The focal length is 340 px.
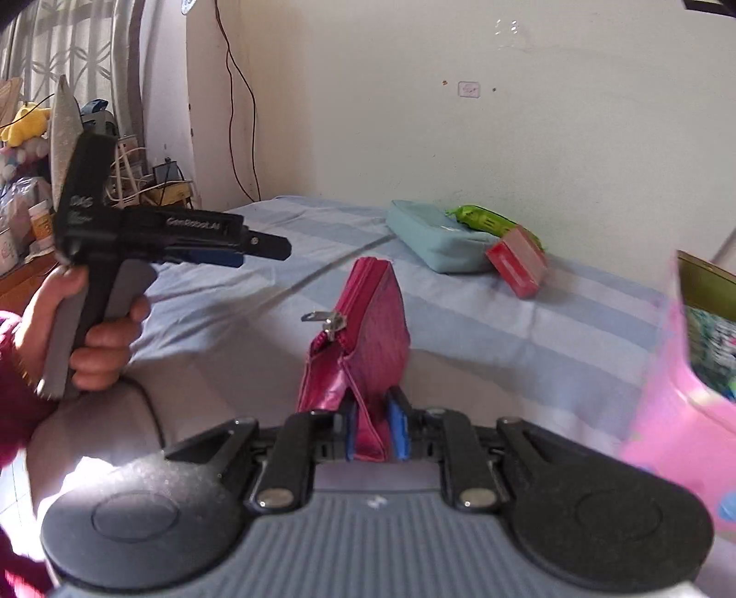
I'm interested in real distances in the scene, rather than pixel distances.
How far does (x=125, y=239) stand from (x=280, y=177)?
0.575 m

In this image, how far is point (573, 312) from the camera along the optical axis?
0.984 ft

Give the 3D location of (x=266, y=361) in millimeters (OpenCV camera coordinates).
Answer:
(-85, 33, 251)

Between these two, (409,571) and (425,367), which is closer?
(409,571)

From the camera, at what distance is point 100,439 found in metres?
0.180

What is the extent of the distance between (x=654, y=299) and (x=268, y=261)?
1.581 feet

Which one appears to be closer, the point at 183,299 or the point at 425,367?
the point at 425,367

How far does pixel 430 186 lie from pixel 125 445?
499mm

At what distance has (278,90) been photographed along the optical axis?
0.559 metres

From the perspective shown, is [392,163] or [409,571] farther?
[392,163]

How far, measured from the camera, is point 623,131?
0.286 m

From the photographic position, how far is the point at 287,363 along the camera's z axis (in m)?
0.251

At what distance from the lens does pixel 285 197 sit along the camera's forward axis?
0.662 metres

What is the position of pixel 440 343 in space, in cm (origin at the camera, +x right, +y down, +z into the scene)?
(4.9, 2.0, 26.6)

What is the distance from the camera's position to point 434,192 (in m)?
0.496

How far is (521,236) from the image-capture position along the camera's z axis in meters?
0.361

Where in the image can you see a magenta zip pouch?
(368, 341)

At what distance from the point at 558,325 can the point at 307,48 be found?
0.605 m
